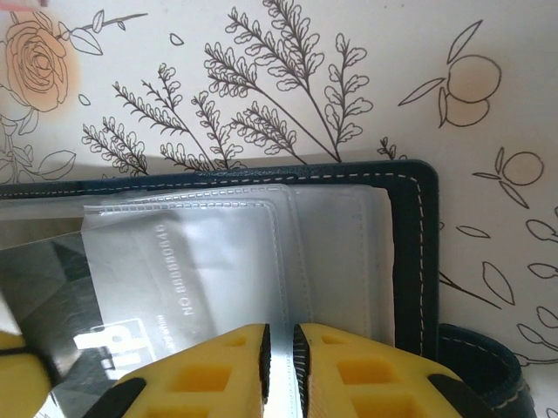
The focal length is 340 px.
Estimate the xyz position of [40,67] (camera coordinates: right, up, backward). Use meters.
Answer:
(-0.074, 0.043, -0.103)

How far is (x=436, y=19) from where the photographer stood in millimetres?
65

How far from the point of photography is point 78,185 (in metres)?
0.106

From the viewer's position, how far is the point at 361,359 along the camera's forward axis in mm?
70

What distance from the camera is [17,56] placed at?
0.346 feet

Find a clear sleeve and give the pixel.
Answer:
(218, 252)

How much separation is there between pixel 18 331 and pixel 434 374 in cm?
11.1

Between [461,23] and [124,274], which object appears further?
[124,274]

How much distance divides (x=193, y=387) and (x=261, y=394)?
0.014 meters

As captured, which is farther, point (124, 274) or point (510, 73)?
point (124, 274)

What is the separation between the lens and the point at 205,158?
0.092 m

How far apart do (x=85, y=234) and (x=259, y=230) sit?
49mm

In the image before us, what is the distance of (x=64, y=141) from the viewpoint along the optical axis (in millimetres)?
109

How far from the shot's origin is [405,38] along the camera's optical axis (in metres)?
0.068

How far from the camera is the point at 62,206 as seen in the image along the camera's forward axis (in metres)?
0.098

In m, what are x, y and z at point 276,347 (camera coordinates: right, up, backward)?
(-0.001, -0.038, -0.093)
